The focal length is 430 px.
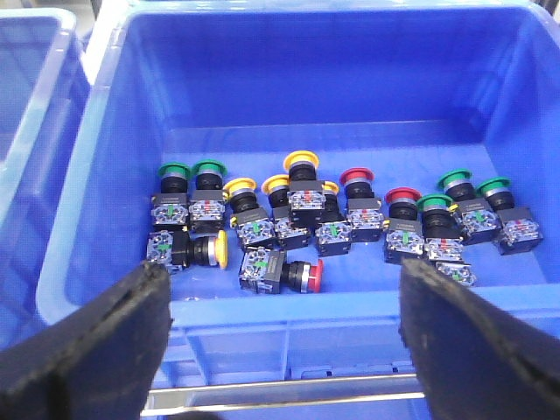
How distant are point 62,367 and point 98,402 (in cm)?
1.6

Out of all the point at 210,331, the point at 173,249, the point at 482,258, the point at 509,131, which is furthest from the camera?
the point at 509,131

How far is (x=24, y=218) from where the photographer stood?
0.311 metres

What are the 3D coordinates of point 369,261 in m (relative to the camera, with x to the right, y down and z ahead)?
(0.092, 0.073, 0.444)

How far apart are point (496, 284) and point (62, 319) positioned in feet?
1.438

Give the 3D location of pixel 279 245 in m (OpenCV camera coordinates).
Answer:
(-0.001, 0.057, 0.442)

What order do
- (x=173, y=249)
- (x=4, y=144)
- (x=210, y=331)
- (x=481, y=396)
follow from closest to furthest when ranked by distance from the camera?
1. (x=481, y=396)
2. (x=210, y=331)
3. (x=173, y=249)
4. (x=4, y=144)

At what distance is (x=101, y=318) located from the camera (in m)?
0.079

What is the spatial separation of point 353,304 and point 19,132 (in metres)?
0.271

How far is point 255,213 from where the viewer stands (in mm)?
440

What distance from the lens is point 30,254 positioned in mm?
321

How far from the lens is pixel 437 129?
555 millimetres

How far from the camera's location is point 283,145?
53.5 cm

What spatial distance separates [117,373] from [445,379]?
6.6 cm

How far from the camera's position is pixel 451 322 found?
86 mm

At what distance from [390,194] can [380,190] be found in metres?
0.030

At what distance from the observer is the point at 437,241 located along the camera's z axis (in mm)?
425

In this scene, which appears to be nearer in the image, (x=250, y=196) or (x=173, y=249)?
(x=173, y=249)

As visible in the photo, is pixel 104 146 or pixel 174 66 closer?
pixel 104 146

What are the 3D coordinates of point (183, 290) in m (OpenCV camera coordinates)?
(-0.094, 0.096, 0.416)

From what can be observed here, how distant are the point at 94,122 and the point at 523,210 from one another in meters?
0.415

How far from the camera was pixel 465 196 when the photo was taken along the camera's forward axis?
1.506 ft

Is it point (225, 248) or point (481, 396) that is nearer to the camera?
point (481, 396)
